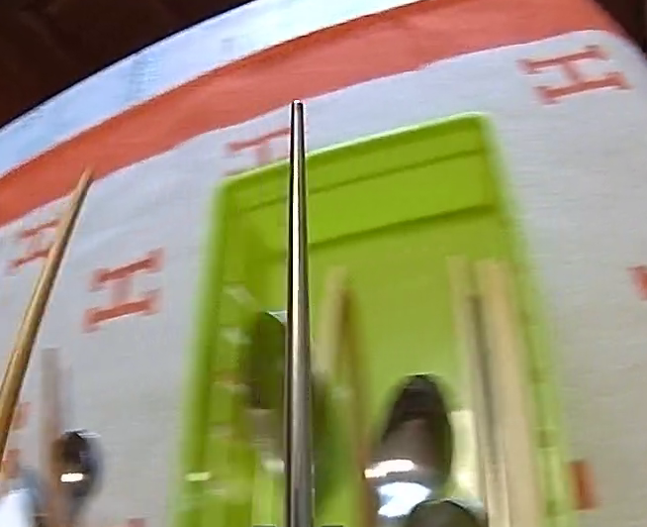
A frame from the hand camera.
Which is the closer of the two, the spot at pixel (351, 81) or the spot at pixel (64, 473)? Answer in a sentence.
Looking at the spot at pixel (351, 81) and the spot at pixel (64, 473), what sits nearer the lens is the spot at pixel (64, 473).

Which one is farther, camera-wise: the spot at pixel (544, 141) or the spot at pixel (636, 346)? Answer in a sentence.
For the spot at pixel (544, 141) versus the spot at pixel (636, 346), the deeper object is the spot at pixel (544, 141).

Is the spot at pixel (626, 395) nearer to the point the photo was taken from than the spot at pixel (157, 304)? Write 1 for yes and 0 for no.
1

